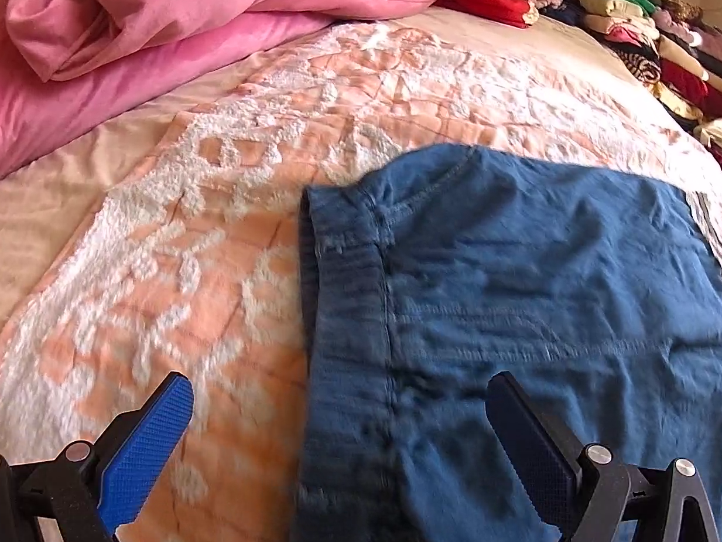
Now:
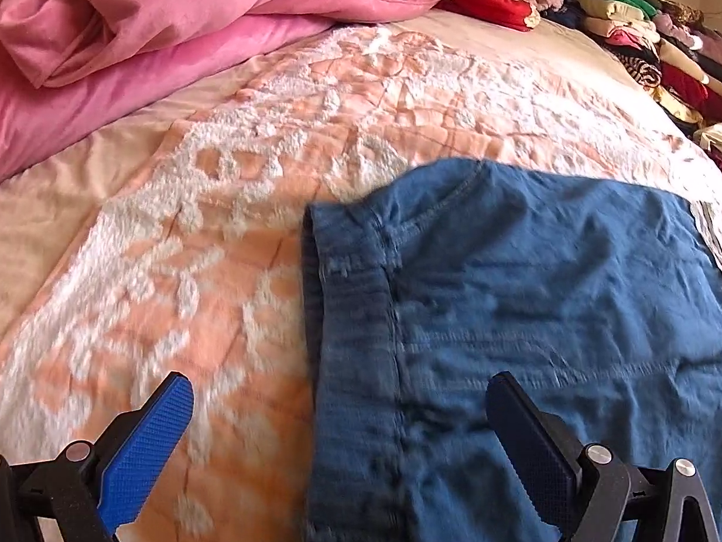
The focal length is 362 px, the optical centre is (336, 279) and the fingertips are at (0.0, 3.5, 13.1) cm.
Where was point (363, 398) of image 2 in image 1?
[355, 363]
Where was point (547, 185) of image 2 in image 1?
[538, 171]
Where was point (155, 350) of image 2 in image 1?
[157, 323]
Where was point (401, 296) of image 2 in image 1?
[393, 271]
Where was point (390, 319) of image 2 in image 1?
[382, 291]
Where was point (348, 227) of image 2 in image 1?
[343, 208]
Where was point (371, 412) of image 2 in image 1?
[363, 377]
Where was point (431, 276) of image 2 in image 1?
[422, 252]
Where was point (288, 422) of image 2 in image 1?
[284, 389]
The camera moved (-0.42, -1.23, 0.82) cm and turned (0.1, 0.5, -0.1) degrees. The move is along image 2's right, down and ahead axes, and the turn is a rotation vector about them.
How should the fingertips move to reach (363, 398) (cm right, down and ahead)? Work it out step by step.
Same point in image 1: (355, 363)
Lens distortion: too large to triangulate
Estimated depth ≈ 14.3 cm
Right of the camera ≈ 1.1 cm
Down from the camera ≈ 4.9 cm
From the fingertips = (right, down, depth) - fingertips = (1.1, 4.9, 14.3) - (0.0, 3.5, 13.1) = (1.1, 1.4, 1.2) cm
Would closing now pinch that exact spot? maybe
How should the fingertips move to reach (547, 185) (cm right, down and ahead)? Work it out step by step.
Same point in image 1: (538, 171)
Lens distortion: significant, but it mostly cancels in the depth
With the camera's turn undone = (538, 171) rotated by (-0.1, -0.5, 0.1) degrees = (534, 173)
Disparity in x = 534 - 547 = -13 px
Pixels from centre = 534 - 336 = 198 px
Depth = (focal length × move right - pixels from centre × move ahead) / disparity = (362 × (-0.42) - 198 × 0.82) / (-13) = (-152.04 - 162.36) / (-13) = -314.4 / (-13) = 24.2 cm
Right of the camera ≈ 16.5 cm
Down from the camera ≈ -7.3 cm
From the fingertips = (right, down, depth) - fingertips = (16.5, -7.3, 24.2) - (0.0, 3.5, 13.1) = (16.5, -10.8, 11.1) cm
Would closing now pinch that exact spot? no
